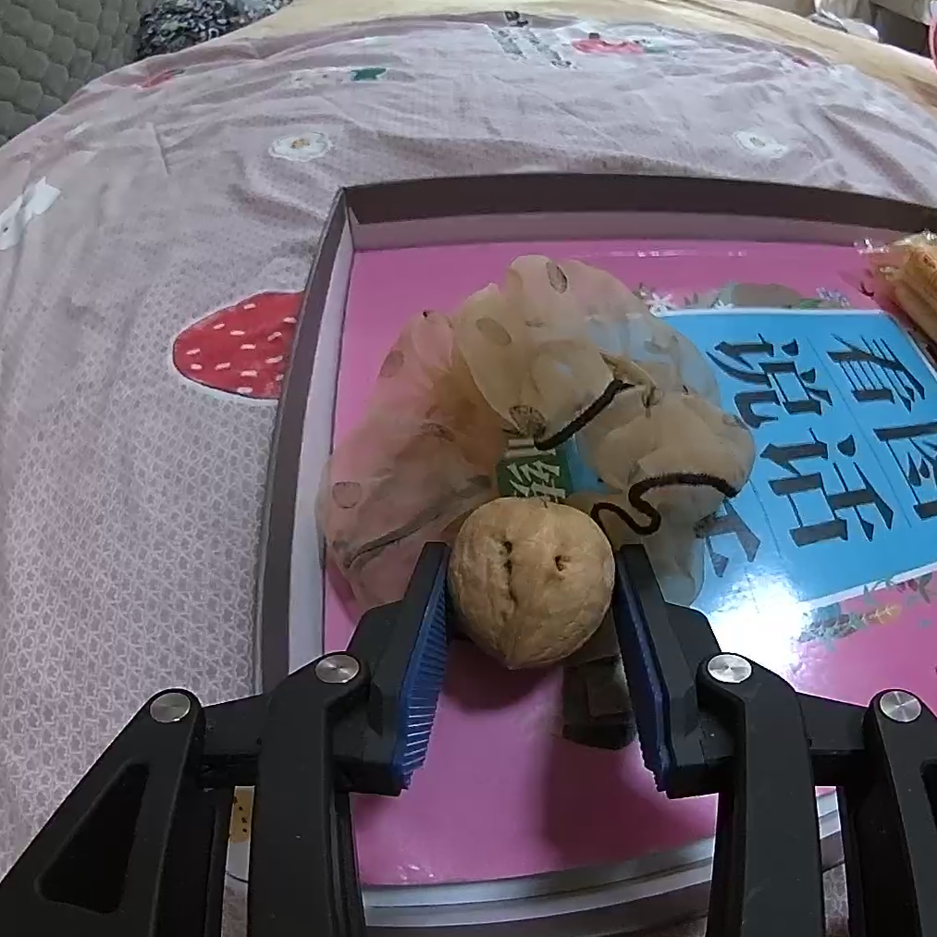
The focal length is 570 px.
**The tan walnut @ column 531, row 597 width?**
around 3.1 centimeters

**What distance separates the tan walnut @ column 531, row 597 from the camera?**
around 9.9 centimeters

**Distance of the pale purple strawberry-print bedspread @ column 85, row 332 from the lens?**
around 17.7 centimeters

**How far from the camera would you say the dark-rimmed tray @ column 602, row 195 is?**
around 22.0 centimeters

